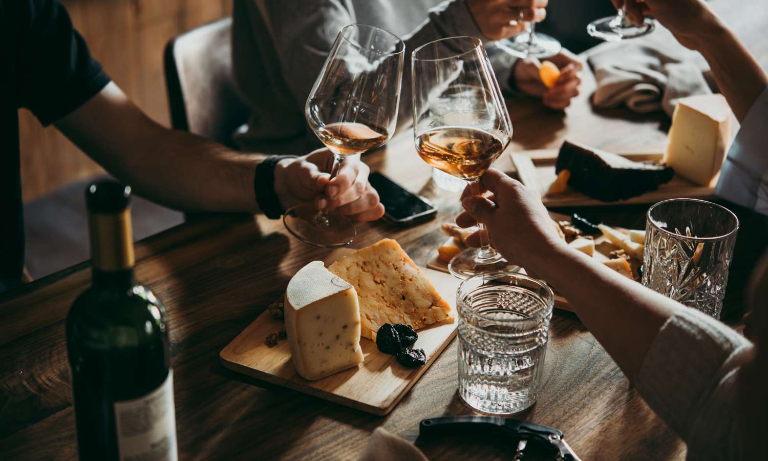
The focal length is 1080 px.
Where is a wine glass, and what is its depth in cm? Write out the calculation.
Position in the image: (459, 124)
Opposite edges: (448, 39), (482, 272)
Apparent span = sqrt((482 - 448)^2 + (272 - 39)^2) = 235 px
Real span ≈ 20.6 cm
Distance = focal length * real span / apparent span = 1080 * 20.6 / 235 = 94.7 cm
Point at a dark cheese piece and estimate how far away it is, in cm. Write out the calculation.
Position in the image: (608, 173)
Opposite edges: (556, 164), (669, 181)
Apparent span = sqrt((669 - 556)^2 + (181 - 164)^2) = 114 px
Real span ≈ 12.1 cm
Distance = focal length * real span / apparent span = 1080 * 12.1 / 114 = 114.6 cm
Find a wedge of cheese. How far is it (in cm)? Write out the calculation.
Position in the image: (391, 289)
Opposite edges: (343, 256), (439, 321)
Apparent span = sqrt((439 - 343)^2 + (321 - 256)^2) = 116 px
Real span ≈ 10.1 cm
Distance = focal length * real span / apparent span = 1080 * 10.1 / 116 = 94.0 cm
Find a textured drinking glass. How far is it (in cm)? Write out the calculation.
Position in the image: (502, 339)
Opposite edges: (496, 413), (507, 272)
Apparent span = sqrt((507 - 496)^2 + (413 - 272)^2) = 141 px
Real span ≈ 10.9 cm
Distance = focal length * real span / apparent span = 1080 * 10.9 / 141 = 83.5 cm
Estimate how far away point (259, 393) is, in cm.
85.8
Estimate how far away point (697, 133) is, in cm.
118.7
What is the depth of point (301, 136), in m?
1.457
